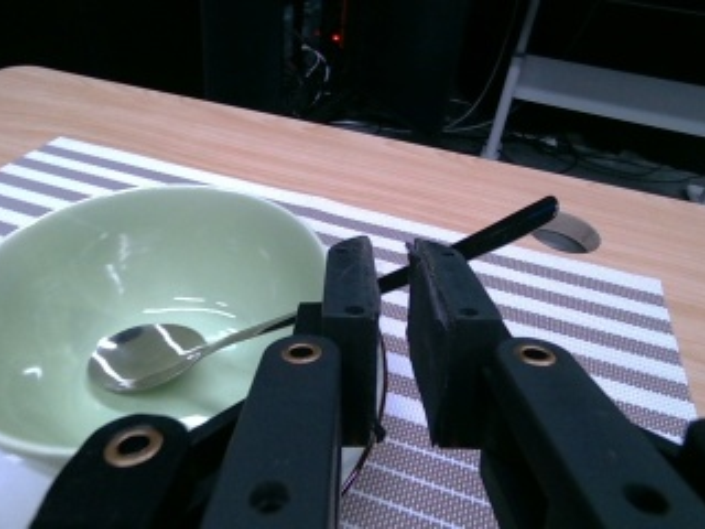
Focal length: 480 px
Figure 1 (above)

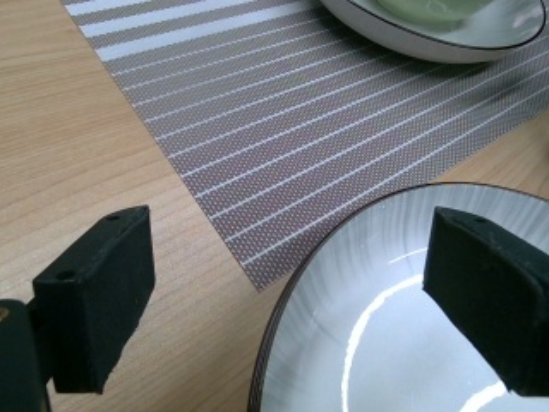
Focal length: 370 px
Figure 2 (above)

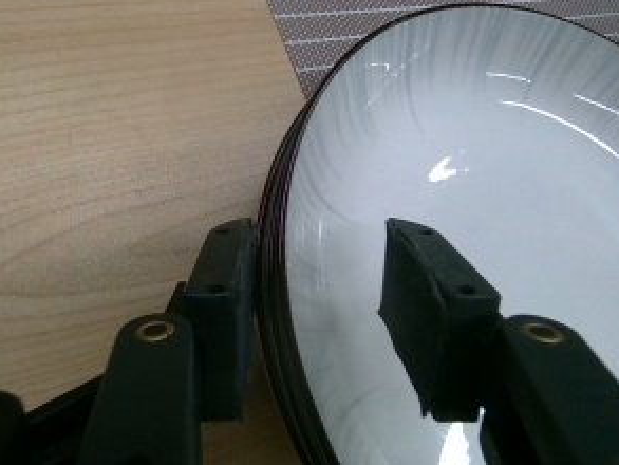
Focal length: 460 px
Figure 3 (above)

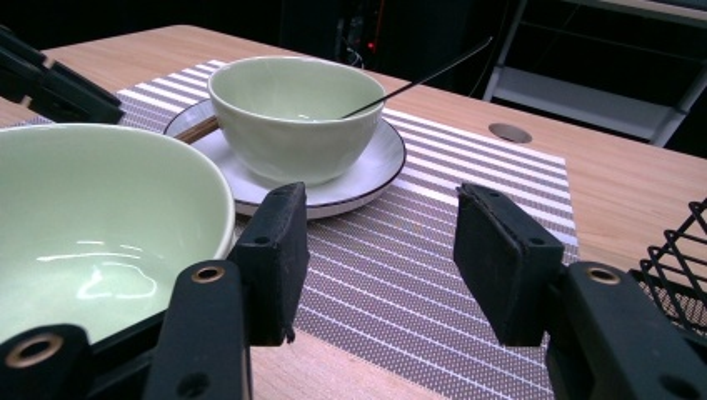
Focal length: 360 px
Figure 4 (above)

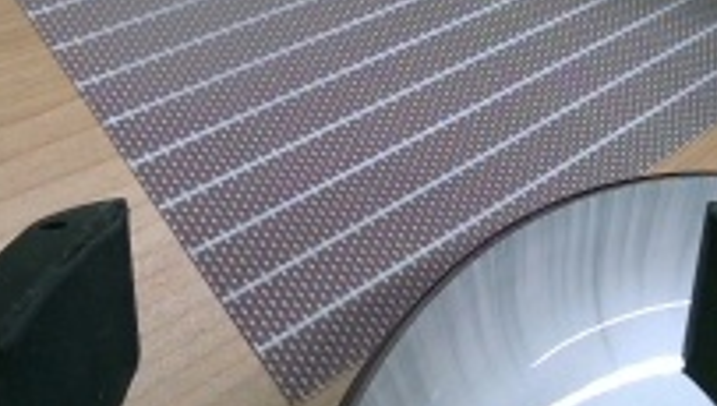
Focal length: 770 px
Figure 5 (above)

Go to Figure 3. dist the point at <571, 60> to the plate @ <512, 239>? I'd say 6.3 cm.
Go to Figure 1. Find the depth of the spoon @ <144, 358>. Maybe 18.7 cm.
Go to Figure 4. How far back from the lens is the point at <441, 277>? 22.3 cm or so.
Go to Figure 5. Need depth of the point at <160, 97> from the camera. Roughly 17.9 cm from the viewpoint.
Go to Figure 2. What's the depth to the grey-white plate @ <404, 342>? Close to 14.6 cm.
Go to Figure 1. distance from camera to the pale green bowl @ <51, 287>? Depth: 18.2 cm.
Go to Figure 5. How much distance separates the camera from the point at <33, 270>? 7.7 cm, roughly.
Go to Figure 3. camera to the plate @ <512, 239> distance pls Around 17.1 cm.
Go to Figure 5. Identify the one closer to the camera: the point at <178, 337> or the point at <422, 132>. Going with the point at <178, 337>.
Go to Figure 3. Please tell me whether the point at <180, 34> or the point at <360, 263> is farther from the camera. The point at <180, 34> lies farther out.
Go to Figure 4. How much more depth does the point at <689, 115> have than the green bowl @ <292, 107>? Something like 131.8 cm.
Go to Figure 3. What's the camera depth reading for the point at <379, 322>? That's 12.8 cm.
